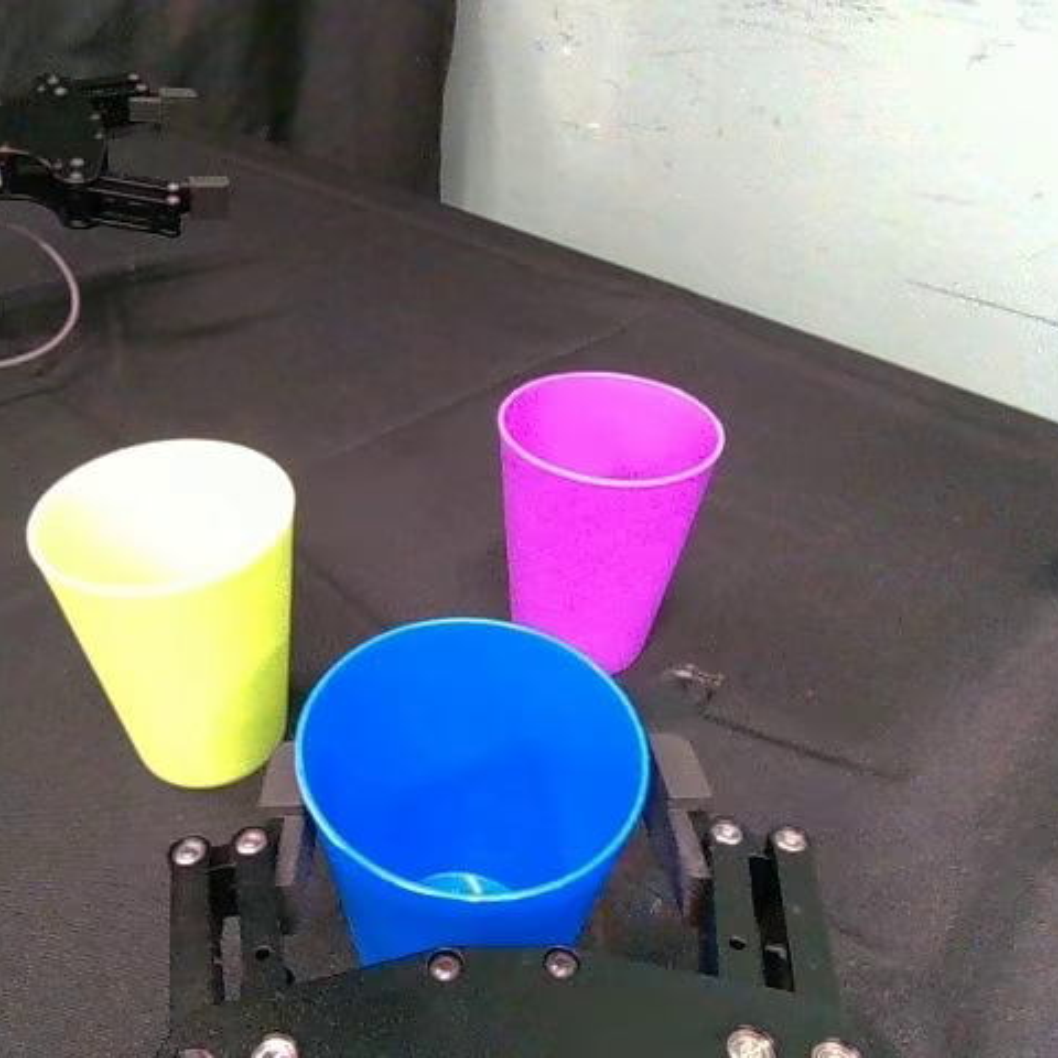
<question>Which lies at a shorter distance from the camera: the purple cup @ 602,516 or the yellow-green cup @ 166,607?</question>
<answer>The yellow-green cup, I think.</answer>
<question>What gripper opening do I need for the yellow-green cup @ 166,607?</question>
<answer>It's about 5.5 cm across.</answer>
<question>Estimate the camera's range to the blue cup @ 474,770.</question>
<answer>About 19.5 cm from the camera.</answer>
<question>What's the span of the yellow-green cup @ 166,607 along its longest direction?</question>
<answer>Approximately 9.4 cm.</answer>
